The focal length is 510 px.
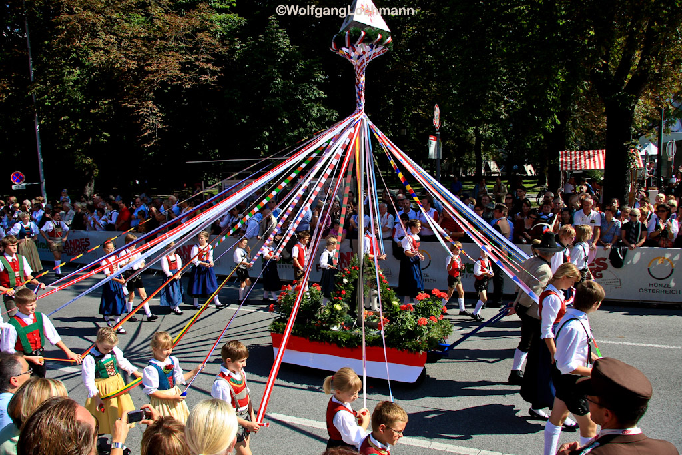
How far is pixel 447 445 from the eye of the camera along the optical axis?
459cm

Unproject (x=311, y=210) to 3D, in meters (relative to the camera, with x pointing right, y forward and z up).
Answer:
(-0.68, 12.10, 0.40)

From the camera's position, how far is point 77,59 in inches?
757

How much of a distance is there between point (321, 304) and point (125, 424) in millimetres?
2611

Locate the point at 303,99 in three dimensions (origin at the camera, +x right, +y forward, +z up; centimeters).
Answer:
(-133, 1813, 454)

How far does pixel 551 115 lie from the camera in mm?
13252

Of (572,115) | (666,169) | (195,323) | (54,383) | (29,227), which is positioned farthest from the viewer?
(666,169)

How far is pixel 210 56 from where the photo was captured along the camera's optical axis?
20630mm

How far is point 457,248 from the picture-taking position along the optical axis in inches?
321

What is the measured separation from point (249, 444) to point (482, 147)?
31.4 metres

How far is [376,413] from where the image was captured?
10.1 feet

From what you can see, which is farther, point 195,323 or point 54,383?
point 195,323

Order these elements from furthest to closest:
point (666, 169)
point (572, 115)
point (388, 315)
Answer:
1. point (666, 169)
2. point (572, 115)
3. point (388, 315)

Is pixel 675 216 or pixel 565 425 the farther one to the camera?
pixel 675 216

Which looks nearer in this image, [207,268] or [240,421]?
[240,421]

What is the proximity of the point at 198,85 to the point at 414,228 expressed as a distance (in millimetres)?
15265

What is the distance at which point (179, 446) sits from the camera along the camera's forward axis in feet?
8.40

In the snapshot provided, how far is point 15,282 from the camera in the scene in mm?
7043

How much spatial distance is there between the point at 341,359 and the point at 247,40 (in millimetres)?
16627

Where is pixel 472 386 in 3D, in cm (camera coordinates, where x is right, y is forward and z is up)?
(150, 583, -181)

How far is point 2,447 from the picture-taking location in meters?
2.93

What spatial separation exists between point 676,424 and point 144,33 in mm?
20124

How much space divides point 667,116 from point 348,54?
1286cm
